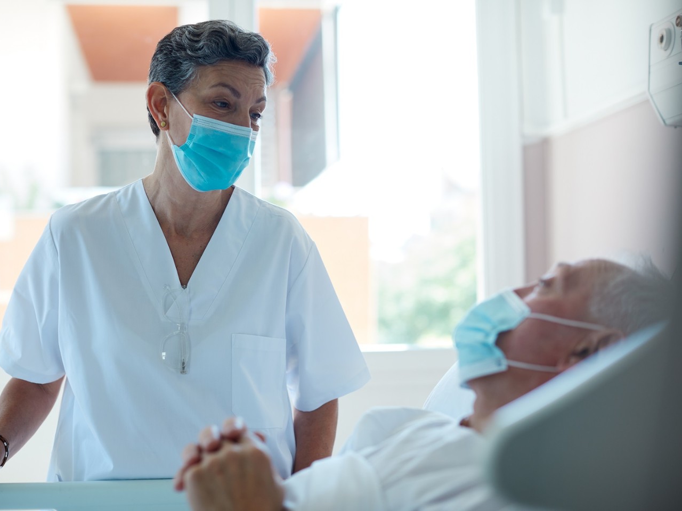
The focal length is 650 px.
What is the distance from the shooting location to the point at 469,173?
8.96 feet

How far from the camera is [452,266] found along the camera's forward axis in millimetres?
2803

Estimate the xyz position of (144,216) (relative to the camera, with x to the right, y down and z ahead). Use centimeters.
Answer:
(-44, -9, 145)

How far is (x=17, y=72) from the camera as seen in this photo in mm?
2475

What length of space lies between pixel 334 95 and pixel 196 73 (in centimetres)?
129

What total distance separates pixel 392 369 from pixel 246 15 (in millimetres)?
1470

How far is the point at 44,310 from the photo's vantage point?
1.40 metres

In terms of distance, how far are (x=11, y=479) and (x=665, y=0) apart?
2.65 m

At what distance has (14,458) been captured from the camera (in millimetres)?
2312

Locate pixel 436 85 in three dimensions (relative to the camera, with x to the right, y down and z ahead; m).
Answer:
(0.39, -0.71, 2.70)

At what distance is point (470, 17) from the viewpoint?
8.83 ft

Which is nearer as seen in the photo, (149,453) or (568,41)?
(149,453)

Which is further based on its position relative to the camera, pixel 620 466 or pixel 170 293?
pixel 170 293

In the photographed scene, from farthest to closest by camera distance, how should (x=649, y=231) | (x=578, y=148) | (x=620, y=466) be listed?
1. (x=578, y=148)
2. (x=649, y=231)
3. (x=620, y=466)

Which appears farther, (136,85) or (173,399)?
(136,85)

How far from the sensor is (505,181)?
2.59 meters

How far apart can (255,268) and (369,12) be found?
5.36ft

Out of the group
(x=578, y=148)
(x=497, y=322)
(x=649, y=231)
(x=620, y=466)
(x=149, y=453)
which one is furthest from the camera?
(x=578, y=148)

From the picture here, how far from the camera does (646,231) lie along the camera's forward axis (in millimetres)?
1851

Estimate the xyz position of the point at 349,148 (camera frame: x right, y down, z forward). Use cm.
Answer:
(3, -43, 264)

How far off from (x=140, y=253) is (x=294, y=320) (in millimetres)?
370

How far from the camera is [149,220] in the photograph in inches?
56.8

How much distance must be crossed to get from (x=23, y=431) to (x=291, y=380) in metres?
0.58
